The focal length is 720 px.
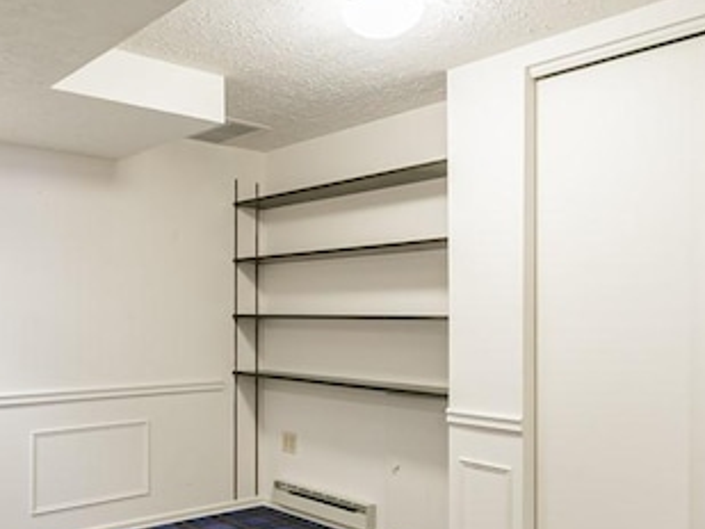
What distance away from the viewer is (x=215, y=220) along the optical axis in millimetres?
4546

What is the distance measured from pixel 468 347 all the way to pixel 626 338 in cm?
65

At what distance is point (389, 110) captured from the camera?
3949 mm

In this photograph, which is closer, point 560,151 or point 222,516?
point 560,151

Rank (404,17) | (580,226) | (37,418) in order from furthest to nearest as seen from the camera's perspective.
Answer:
(37,418) > (580,226) > (404,17)

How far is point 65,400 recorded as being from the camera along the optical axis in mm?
3745

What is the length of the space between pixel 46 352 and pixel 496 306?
234 centimetres

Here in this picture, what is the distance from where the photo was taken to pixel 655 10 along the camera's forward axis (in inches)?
107

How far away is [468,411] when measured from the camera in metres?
3.16

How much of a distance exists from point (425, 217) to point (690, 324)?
1552 millimetres

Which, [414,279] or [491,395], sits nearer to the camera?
[491,395]

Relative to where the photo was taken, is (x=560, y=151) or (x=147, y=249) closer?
(x=560, y=151)

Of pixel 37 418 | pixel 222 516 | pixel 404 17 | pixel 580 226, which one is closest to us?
pixel 404 17

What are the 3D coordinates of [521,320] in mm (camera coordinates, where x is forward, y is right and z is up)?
(3001, 671, -234)

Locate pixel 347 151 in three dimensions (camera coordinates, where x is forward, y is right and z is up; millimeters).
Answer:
(4305, -45, 656)

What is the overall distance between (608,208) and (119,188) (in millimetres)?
2597

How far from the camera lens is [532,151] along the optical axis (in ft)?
10.1

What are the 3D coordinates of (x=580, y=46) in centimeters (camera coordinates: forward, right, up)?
(290, 85, 82)

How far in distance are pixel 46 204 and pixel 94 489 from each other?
1600mm

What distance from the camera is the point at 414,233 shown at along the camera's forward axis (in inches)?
155

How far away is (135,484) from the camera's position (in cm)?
401

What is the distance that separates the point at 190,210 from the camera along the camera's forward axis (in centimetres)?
441

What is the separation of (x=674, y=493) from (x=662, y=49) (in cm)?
159
